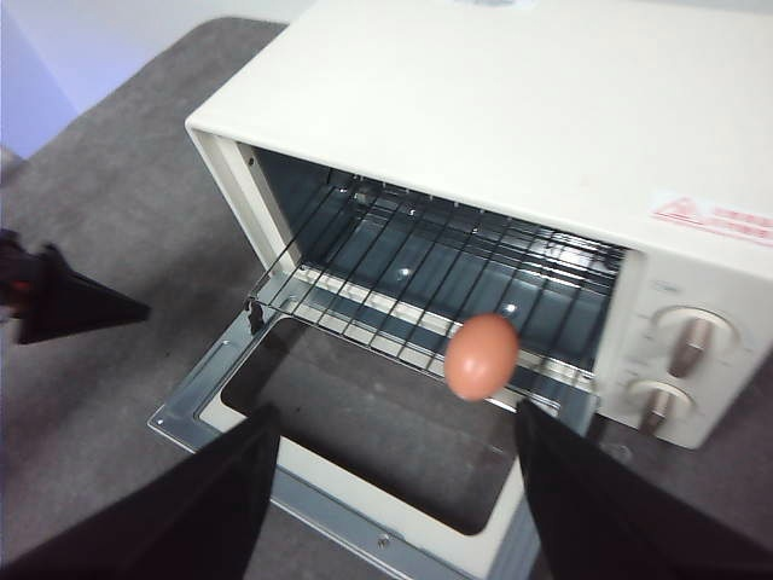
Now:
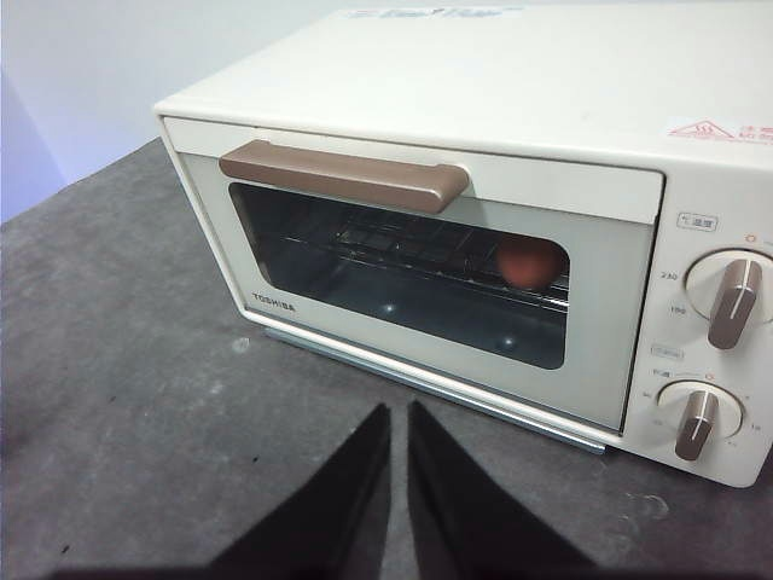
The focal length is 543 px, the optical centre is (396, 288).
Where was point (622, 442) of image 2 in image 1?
[599, 409]
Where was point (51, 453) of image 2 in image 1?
[125, 404]
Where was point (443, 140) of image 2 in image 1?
[460, 197]
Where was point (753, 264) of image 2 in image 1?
[706, 323]
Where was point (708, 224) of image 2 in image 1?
[673, 290]
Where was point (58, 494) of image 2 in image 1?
[139, 440]
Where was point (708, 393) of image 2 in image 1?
[666, 391]
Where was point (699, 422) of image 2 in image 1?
[657, 415]
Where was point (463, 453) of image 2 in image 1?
on the gripper
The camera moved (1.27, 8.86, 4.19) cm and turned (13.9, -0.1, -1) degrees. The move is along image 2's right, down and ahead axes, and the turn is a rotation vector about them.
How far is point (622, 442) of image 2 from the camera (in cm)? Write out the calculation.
Match in image 1: (599, 409)
Lens distortion: small
Without the rotation = (599, 409) rotated by (-13.9, 0.1, 1) degrees = (615, 562)
Parallax in y = 562 - 442 = 120 px
Pixels from centre = 562 - 288 = 274 px
Depth = (focal length * move down - pixels from centre * move ahead) / parallax = (543 * 8.86 - 274 * 4.19) / 120 = (4810.98 - 1148.06) / 120 = 3662.92 / 120 = 30.5 cm
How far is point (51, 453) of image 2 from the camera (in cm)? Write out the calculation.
Match in image 1: (125, 404)
Lens distortion: small
Without the rotation = (125, 404) rotated by (-13.9, 0.1, 1) degrees = (99, 547)
Parallax in y = 547 - 453 = 94 px
Pixels from centre = 547 - 288 = 259 px
Depth = (focal length * move down - pixels from centre * move ahead) / parallax = (543 * 8.86 - 259 * 4.19) / 94 = (4810.98 - 1085.21) / 94 = 3725.77 / 94 = 39.6 cm
